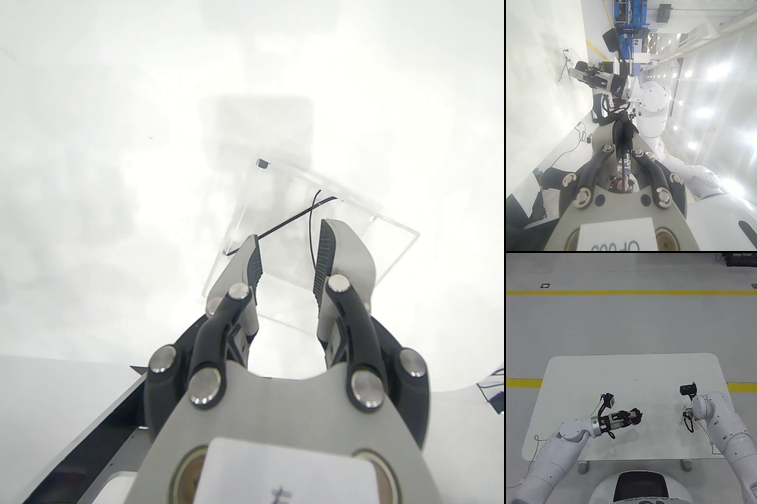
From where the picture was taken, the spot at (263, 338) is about twenty-two centimetres away.
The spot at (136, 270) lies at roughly twenty centimetres from the camera.
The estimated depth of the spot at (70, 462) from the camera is forty-seven centimetres.
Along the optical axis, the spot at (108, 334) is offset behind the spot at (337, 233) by fifteen centimetres.
